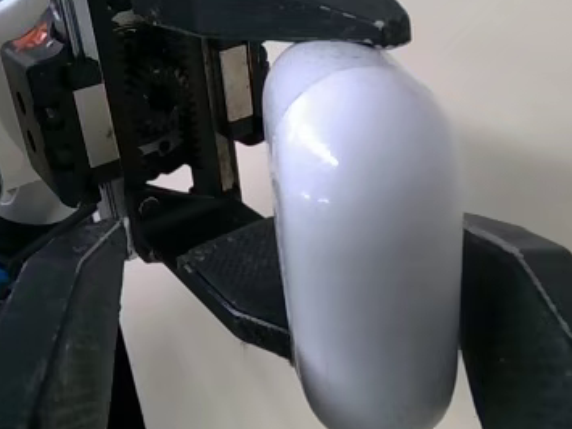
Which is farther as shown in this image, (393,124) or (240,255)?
(240,255)

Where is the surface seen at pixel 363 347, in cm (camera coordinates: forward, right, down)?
(7.5, 0.9, 1.5)

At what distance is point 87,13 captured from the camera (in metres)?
0.127

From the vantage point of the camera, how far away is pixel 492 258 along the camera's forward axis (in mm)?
83

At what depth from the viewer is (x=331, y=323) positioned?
76 millimetres

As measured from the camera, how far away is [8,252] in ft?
0.972

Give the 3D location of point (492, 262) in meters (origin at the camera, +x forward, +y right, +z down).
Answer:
(0.083, 0.026, 0.006)

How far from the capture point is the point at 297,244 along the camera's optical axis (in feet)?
0.246

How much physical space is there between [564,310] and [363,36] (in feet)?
0.128

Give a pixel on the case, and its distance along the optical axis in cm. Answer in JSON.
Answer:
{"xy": [364, 266], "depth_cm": 7.1}

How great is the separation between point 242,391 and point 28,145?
7.74 inches

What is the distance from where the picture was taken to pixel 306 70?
76mm

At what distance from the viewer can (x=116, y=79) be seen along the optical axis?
0.136 meters

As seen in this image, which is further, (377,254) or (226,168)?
(226,168)

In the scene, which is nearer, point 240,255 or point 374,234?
point 374,234

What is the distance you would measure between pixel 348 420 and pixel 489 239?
0.096 ft

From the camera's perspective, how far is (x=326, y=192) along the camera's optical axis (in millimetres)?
70
